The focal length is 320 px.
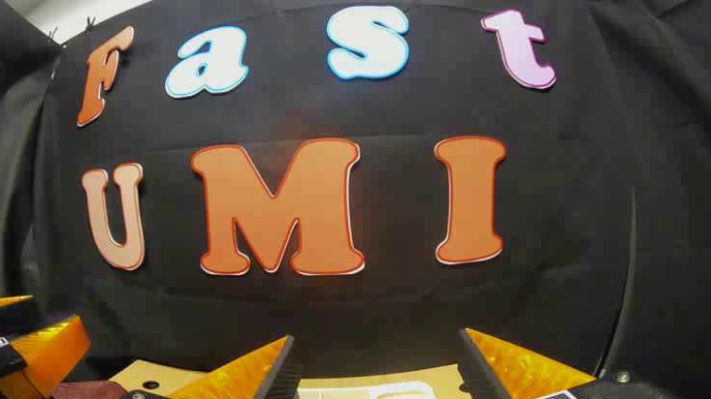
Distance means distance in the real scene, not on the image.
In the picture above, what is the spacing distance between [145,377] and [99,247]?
46.4cm

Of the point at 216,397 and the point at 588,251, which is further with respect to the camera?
the point at 588,251

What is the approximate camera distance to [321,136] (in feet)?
2.077

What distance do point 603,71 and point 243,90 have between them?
3.362 ft

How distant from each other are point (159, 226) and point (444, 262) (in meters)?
0.671

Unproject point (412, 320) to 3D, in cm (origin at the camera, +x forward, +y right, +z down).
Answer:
(66.8, 13.2, 31.9)

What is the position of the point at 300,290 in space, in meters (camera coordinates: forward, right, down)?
(0.649, -0.121, 0.224)

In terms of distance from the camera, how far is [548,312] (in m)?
0.663

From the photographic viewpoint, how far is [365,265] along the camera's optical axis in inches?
25.37

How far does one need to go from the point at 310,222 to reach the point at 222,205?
0.198m

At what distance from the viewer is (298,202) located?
0.624 m

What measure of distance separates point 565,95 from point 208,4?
3.384 feet

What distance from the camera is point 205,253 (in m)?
0.646

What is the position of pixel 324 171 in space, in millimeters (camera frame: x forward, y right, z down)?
(621, -62, -63)

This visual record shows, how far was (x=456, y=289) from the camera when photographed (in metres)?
0.658

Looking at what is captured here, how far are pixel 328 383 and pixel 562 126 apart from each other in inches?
38.86

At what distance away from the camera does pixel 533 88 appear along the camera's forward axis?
2.094 feet

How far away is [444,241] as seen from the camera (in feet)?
2.102

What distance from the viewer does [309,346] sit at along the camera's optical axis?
681 mm

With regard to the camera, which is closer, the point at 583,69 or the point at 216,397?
the point at 216,397
